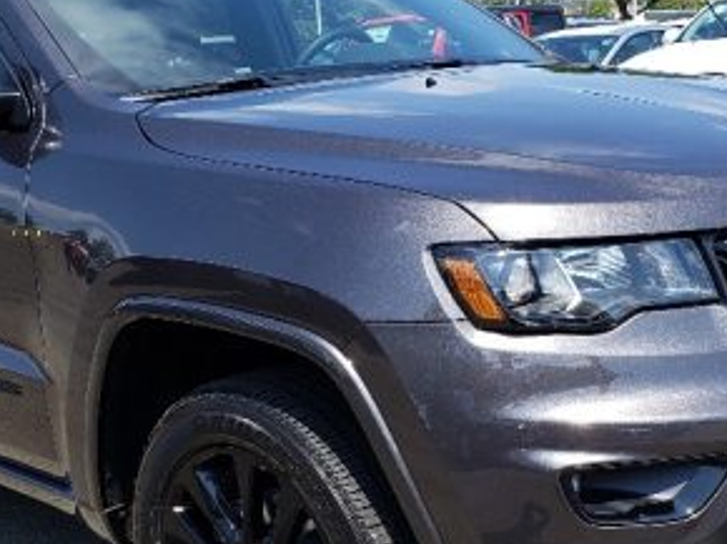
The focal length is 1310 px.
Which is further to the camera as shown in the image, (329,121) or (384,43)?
(384,43)

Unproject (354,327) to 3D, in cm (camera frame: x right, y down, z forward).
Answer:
(-2, 10, 227)

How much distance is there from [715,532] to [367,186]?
83cm

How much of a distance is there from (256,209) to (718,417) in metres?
0.91

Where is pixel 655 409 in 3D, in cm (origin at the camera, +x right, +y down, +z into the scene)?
(47, 22, 212)

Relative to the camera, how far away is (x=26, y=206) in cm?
295

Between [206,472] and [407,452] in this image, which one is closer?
[407,452]

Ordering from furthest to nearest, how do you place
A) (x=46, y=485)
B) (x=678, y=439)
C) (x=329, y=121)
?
1. (x=46, y=485)
2. (x=329, y=121)
3. (x=678, y=439)

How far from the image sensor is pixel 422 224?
7.34ft

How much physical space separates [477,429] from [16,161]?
1.40 meters

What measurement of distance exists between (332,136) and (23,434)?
1185 millimetres

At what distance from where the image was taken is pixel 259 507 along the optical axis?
8.45 ft

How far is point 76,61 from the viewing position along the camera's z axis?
3031 millimetres

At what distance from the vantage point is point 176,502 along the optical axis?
8.99 ft

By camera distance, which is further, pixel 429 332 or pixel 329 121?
pixel 329 121

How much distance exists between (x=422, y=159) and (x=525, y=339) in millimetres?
410

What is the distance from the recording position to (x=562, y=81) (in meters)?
3.20

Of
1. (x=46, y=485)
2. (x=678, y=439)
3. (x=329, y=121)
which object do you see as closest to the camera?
(x=678, y=439)

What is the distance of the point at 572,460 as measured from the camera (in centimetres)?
211

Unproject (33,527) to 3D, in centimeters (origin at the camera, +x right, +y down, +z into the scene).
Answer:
(-108, 84, 422)

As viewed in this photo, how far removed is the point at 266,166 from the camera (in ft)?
8.18

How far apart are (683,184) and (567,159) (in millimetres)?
203

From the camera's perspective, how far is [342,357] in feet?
7.51
